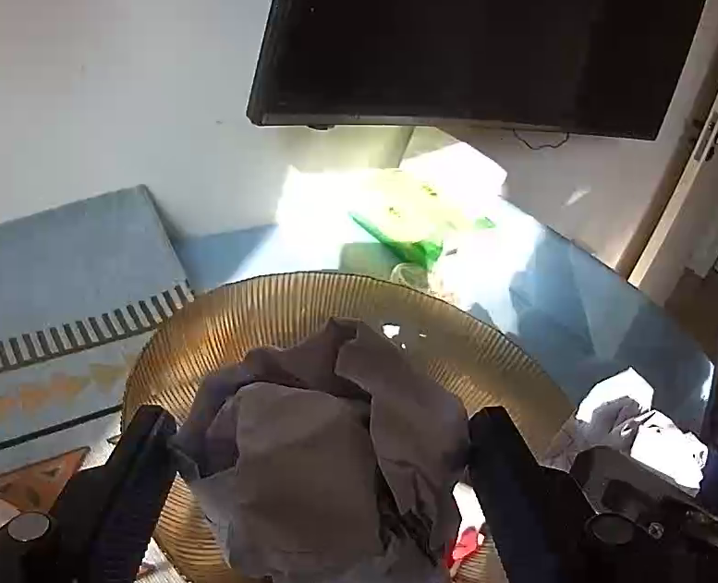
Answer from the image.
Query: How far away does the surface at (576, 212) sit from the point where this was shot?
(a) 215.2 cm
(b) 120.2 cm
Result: (b) 120.2 cm
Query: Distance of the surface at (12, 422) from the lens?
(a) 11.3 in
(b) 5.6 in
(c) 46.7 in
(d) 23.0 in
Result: (a) 11.3 in
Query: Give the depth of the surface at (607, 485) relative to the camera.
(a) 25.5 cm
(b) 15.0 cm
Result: (b) 15.0 cm
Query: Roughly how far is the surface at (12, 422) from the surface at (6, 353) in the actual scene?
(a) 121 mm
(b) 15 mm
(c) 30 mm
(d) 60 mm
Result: (d) 60 mm
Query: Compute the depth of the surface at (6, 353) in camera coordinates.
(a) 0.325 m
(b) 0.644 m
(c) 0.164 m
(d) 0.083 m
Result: (a) 0.325 m
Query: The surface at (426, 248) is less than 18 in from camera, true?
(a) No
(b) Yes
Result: (a) No
